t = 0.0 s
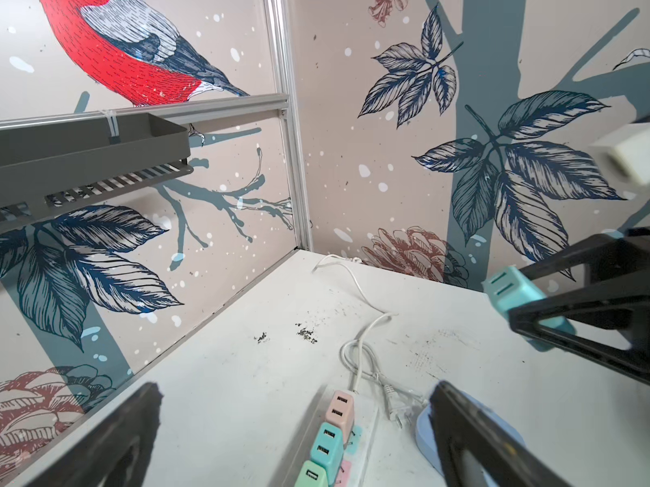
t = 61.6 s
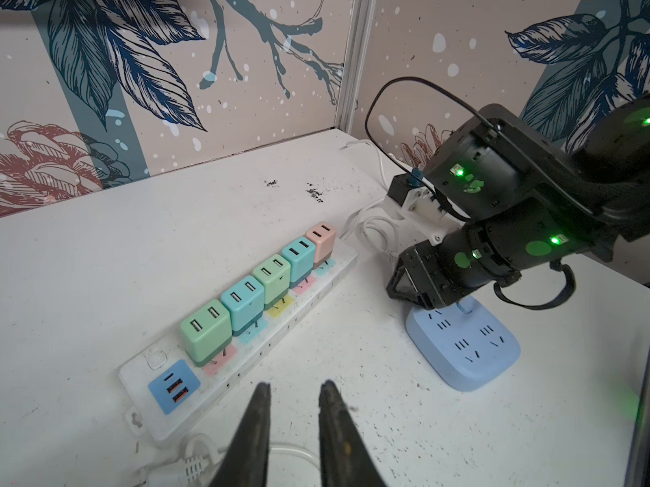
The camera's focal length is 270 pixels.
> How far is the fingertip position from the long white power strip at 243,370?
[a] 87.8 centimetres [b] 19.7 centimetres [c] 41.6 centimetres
[b] 19.7 centimetres
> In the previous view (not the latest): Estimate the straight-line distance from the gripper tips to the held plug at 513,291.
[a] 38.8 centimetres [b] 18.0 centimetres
[b] 18.0 centimetres
